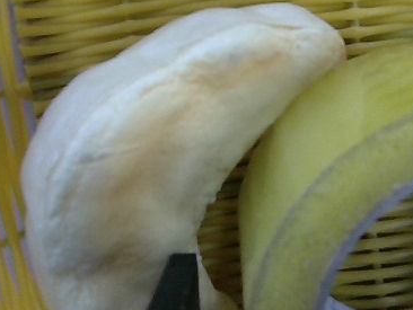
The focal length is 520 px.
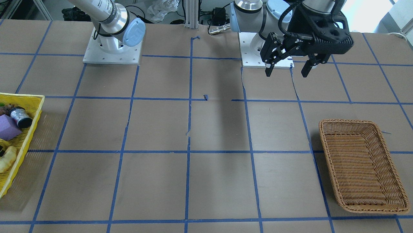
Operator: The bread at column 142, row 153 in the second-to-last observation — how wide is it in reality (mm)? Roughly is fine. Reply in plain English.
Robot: 49 mm
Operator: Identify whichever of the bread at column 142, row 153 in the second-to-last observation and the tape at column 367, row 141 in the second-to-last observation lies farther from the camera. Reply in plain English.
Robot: The more distant is the bread.
